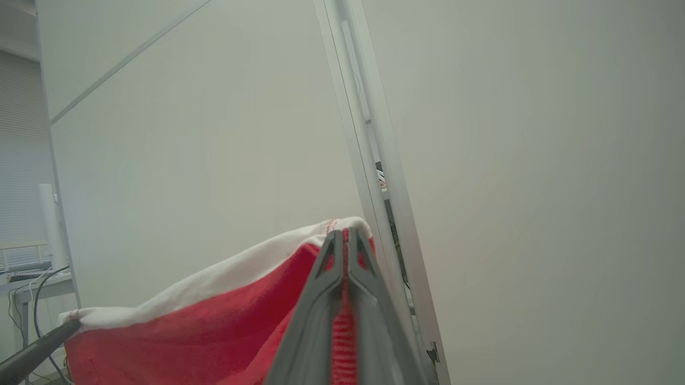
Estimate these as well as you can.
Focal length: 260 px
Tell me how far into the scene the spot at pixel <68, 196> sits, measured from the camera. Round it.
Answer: 76 cm
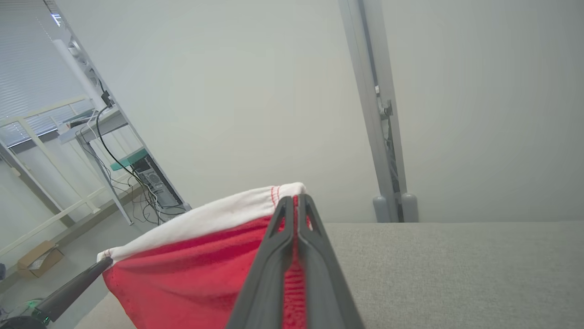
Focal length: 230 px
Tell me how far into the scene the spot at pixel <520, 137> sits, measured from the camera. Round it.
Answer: 45 cm
